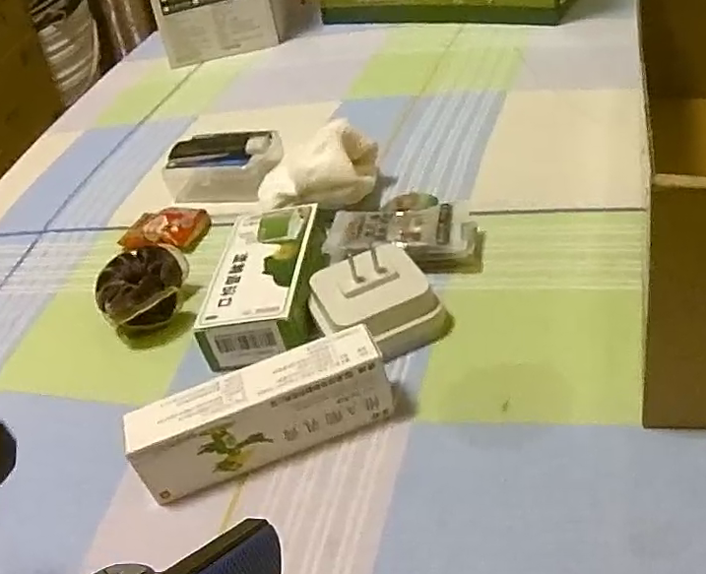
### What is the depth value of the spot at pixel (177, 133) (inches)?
Roughly 26.2 in from the viewpoint.

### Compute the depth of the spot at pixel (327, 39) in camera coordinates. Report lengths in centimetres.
75.9 cm or so.

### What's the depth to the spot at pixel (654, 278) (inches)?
Looks like 10.0 in.

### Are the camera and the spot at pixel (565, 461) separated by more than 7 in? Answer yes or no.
yes

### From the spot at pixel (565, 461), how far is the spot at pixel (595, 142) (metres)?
Looks like 0.280 m.

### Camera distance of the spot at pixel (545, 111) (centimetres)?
I'd estimate 54.8 cm.

